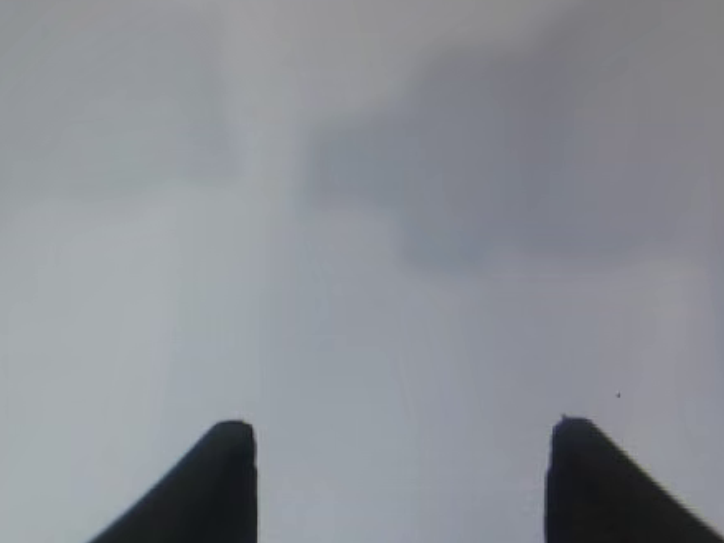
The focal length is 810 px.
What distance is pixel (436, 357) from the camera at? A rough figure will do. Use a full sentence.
In this image, the depth of pixel (436, 357) is roughly 228 millimetres.
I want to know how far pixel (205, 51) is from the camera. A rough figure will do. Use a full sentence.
From where the picture was taken, pixel (205, 51) is about 212 millimetres away.
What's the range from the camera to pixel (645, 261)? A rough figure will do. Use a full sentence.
Looking through the camera, pixel (645, 261) is about 232 millimetres away.
